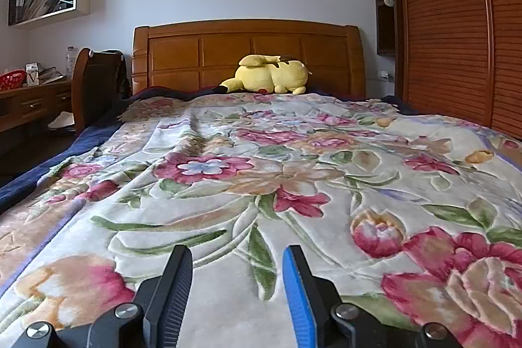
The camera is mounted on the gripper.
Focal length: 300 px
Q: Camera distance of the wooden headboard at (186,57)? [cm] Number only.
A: 167.1
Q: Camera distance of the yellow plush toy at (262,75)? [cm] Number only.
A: 152.6
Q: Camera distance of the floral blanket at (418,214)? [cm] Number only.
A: 39.9
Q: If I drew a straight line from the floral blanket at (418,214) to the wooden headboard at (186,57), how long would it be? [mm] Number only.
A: 1590
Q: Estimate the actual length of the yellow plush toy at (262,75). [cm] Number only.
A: 38.4
